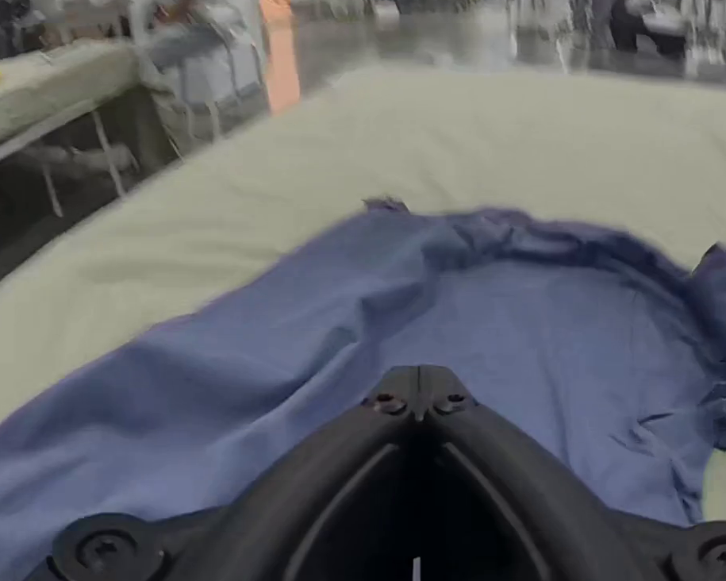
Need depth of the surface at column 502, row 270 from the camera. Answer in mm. 349 mm
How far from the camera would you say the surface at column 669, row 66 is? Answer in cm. 271.4 cm
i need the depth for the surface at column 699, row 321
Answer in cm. 25.8 cm
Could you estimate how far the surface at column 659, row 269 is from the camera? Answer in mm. 297 mm
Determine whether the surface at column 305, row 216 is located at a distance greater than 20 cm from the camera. Yes
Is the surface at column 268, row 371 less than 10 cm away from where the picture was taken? No
